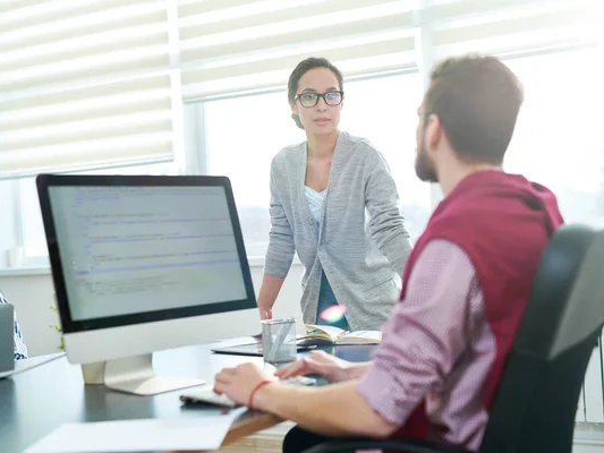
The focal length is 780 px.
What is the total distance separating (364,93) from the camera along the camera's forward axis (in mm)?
3635

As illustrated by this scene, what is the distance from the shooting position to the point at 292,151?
2.74 m

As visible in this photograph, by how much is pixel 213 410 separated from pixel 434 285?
18.3 inches

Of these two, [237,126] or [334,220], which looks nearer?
[334,220]

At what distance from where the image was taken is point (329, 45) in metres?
3.56

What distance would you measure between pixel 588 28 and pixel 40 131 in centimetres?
287

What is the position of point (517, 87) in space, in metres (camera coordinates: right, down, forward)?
(0.35, -0.22, 1.26)

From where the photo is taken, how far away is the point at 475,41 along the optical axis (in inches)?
130

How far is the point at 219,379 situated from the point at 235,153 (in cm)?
267

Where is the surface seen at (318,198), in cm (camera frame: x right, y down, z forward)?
(6, -9, 260)

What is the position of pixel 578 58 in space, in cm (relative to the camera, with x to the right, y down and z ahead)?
(114, -70, 323)

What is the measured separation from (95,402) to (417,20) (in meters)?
2.46

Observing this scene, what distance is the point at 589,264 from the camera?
1023 mm

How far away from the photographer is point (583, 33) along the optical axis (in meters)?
3.08

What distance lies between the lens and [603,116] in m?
3.20

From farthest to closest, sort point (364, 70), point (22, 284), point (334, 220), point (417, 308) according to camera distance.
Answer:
point (22, 284) → point (364, 70) → point (334, 220) → point (417, 308)

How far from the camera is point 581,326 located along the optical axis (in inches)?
42.9

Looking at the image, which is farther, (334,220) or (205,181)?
(334,220)

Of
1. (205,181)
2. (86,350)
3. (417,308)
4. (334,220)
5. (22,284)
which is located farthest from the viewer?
(22,284)

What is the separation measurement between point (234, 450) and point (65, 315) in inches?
92.4

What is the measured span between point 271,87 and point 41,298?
1700mm

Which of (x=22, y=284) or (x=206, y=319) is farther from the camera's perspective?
(x=22, y=284)

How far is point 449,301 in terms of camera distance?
3.46ft
